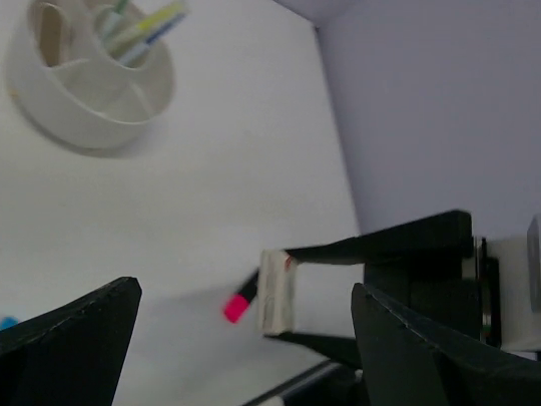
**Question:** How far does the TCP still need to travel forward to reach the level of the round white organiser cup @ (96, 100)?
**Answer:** roughly 284 millimeters

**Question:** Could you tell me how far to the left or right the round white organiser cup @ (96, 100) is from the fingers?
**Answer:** left 162 millimeters

